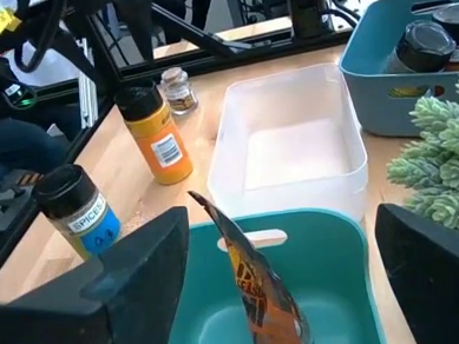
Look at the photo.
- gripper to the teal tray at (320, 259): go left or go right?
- From what I can see, right.
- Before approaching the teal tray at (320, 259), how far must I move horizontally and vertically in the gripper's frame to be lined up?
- Move 4.0 cm right and 9.4 cm down.
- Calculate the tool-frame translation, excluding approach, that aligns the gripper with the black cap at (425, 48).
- You'd move 13.7 cm right and 3.1 cm up.
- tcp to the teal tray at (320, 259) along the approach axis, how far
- Approx. 11.5 cm.
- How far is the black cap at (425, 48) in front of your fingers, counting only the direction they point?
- About 22.6 cm.
